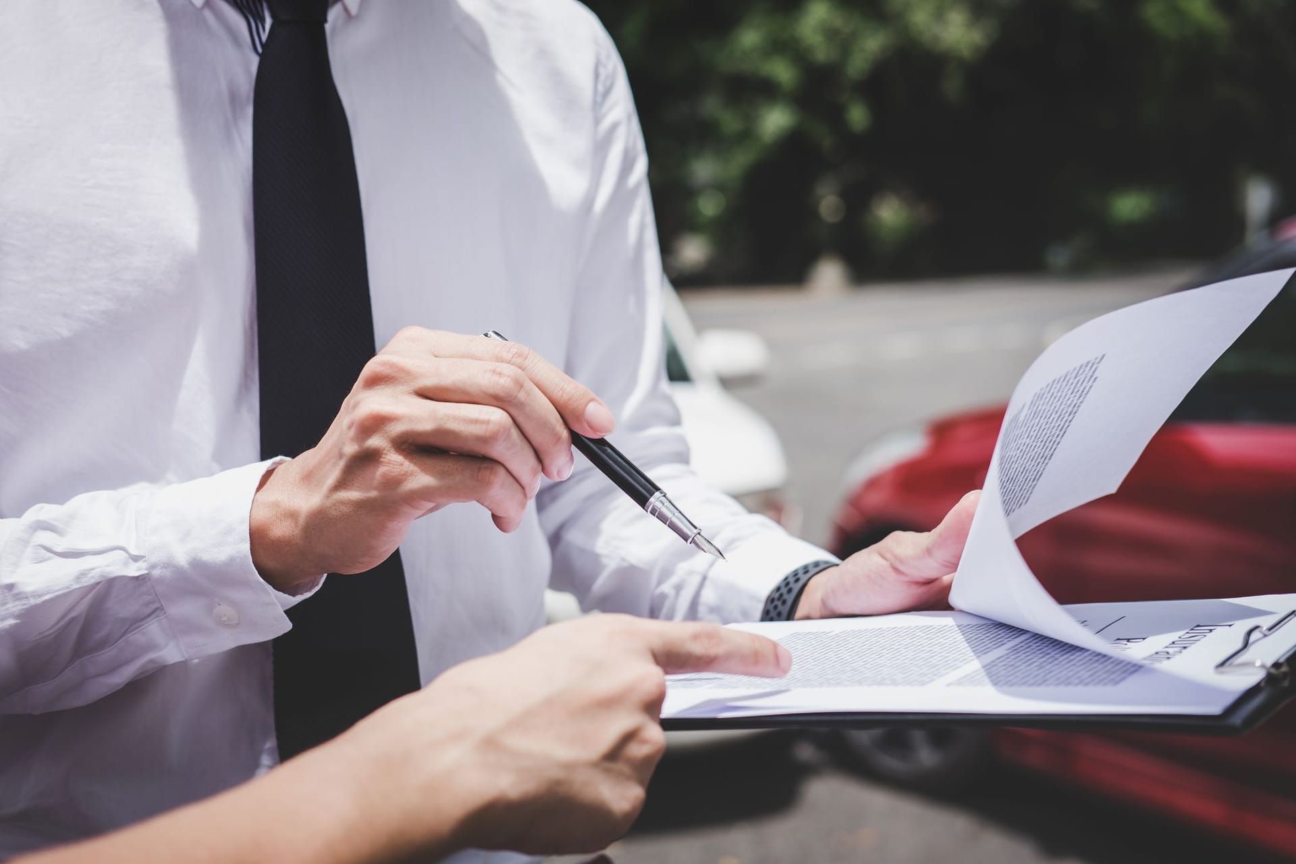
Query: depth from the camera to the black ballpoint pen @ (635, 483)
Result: approximately 0.721 metres
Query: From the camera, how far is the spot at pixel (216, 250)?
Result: approximately 0.719 metres
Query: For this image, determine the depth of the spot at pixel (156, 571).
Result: approximately 0.673 metres
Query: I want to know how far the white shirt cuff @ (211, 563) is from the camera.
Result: approximately 0.672 metres
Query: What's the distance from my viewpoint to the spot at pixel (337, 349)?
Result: approximately 0.719 metres
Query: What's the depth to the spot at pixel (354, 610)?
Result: approximately 0.720 metres
